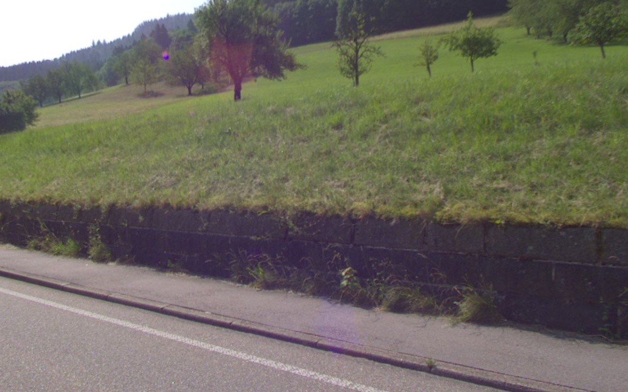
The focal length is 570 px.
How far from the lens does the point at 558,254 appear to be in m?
5.53

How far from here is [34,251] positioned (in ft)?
33.0

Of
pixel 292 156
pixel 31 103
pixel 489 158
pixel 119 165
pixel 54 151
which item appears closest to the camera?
pixel 489 158

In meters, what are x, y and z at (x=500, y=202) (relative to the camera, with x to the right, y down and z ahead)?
(1.78, 0.05, 5.98)

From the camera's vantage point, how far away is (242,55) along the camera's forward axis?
48749mm

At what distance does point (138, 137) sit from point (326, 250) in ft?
21.9

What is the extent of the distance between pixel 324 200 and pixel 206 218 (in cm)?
185

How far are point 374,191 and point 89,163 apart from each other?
6.76 meters

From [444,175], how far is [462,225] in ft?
2.65

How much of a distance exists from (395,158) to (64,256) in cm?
580

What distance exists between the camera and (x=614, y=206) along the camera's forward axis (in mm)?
5525

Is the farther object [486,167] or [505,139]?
[505,139]

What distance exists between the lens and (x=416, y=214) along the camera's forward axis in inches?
247

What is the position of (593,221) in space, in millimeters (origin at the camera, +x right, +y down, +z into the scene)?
(2387, 202, 5497)

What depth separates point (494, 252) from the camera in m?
5.84

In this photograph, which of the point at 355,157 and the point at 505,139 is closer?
the point at 505,139

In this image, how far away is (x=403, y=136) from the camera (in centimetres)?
811

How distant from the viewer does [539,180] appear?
6.19 metres

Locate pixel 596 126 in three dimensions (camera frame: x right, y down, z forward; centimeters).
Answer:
(313, -78, 710)

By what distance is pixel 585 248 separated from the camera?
5467 mm

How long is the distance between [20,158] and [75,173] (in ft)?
12.3

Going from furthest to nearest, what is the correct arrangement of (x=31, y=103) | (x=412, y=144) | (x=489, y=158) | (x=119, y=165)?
(x=31, y=103), (x=119, y=165), (x=412, y=144), (x=489, y=158)

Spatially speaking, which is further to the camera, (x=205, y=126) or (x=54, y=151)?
(x=54, y=151)
